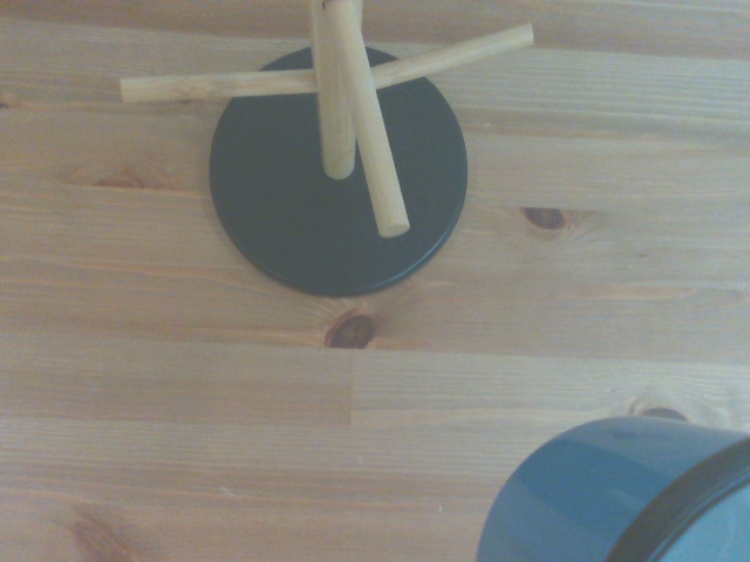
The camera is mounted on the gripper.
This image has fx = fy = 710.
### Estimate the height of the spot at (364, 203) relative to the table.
Relative to the table, the height of the spot at (364, 203) is 1.6 cm.

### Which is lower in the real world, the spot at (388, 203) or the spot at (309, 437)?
Of the spot at (388, 203) and the spot at (309, 437), the spot at (309, 437) is lower.

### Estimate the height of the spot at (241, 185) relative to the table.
Measured up from the table, the spot at (241, 185) is at 1.6 cm.

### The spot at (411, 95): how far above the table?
Relative to the table, the height of the spot at (411, 95) is 1.8 cm.

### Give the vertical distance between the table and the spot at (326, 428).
Relative to the table, the height of the spot at (326, 428) is 0.0 cm.

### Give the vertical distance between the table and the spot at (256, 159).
Measured up from the table, the spot at (256, 159) is at 1.6 cm.

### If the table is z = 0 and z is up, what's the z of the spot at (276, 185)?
Relative to the table, the height of the spot at (276, 185) is 1.6 cm.

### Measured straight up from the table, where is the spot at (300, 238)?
The spot at (300, 238) is 1.5 cm above the table.

